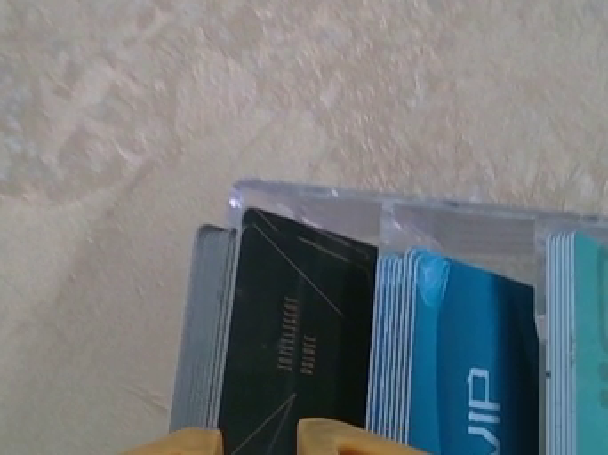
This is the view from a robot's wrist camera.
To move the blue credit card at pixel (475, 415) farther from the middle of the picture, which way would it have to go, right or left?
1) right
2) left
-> 1
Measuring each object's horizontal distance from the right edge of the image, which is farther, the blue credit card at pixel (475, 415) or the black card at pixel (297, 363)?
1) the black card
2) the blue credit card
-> 1
